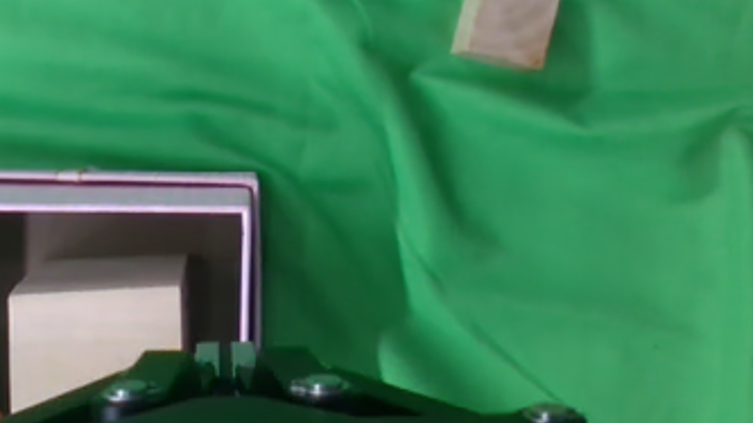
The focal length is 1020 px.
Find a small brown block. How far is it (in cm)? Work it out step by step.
Pixel: (512, 10)
Edges: (461, 12), (551, 34)
Size in pixels = √((551 - 461)² + (34 - 12)²) = 93 px
Physical size ≈ 3.6 cm
Distance = focal length × physical size / size in pixels = 1020 × 3.6 / 93 = 39.5 cm
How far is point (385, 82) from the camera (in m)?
0.417
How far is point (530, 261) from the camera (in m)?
0.423
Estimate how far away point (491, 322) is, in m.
0.423
